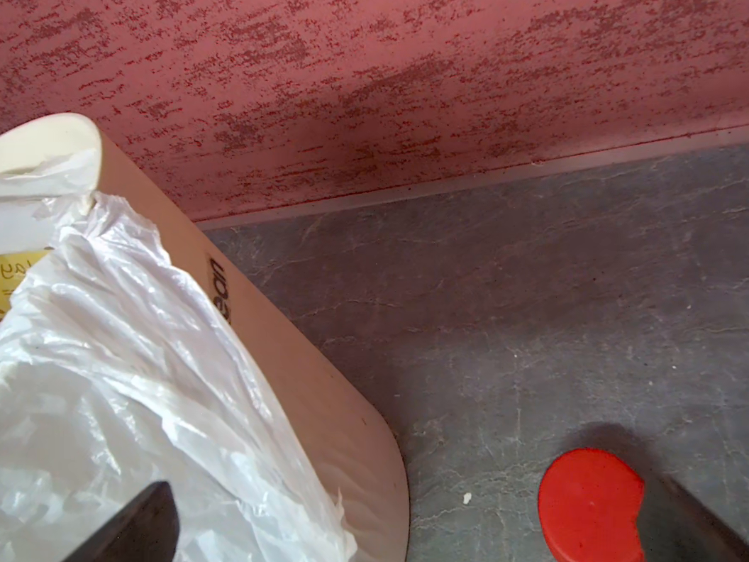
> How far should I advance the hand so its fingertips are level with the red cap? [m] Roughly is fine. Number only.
0.13
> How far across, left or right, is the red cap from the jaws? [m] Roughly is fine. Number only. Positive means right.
+0.11
